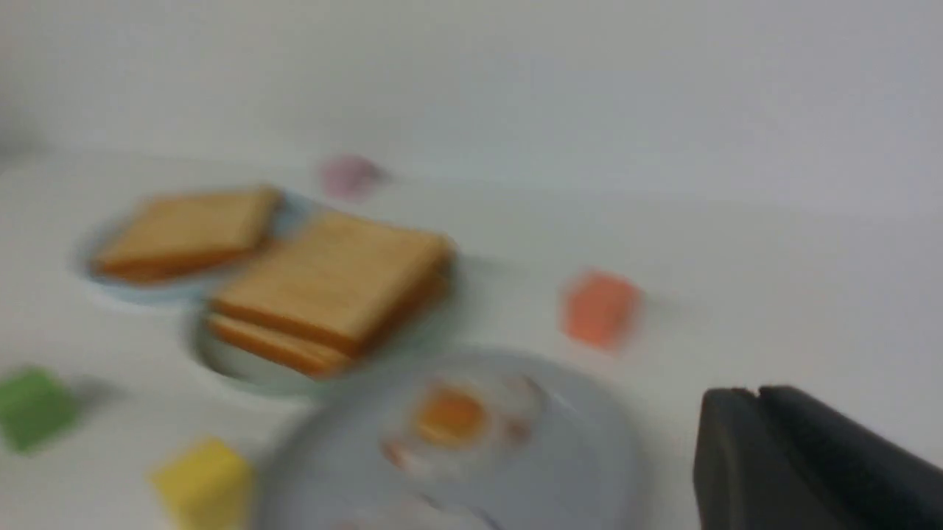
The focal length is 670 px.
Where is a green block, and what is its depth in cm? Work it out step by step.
Pixel: (37, 403)
Opposite edges: (12, 376), (49, 437)
Size in the image = sqrt((49 - 12)**2 + (437 - 376)**2) = 71 px
Actual size ~ 4.4 cm
Distance = focal length * actual size / size in the image = 670 * 4.4 / 71 = 41.5 cm
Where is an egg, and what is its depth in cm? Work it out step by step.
Pixel: (463, 428)
Opposite edges: (389, 427), (535, 422)
Size in the image = sqrt((535 - 389)**2 + (427 - 422)**2) = 146 px
Actual size ~ 8.3 cm
Distance = focal length * actual size / size in the image = 670 * 8.3 / 146 = 38.1 cm
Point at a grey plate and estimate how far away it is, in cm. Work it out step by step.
Pixel: (564, 486)
Opposite edges: (288, 440), (634, 440)
Size in the image = 634 - 288 = 346 px
Actual size ~ 18.0 cm
Distance = focal length * actual size / size in the image = 670 * 18.0 / 346 = 34.9 cm
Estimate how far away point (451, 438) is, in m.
0.348
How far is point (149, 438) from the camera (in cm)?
39.5
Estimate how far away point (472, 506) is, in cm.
31.6
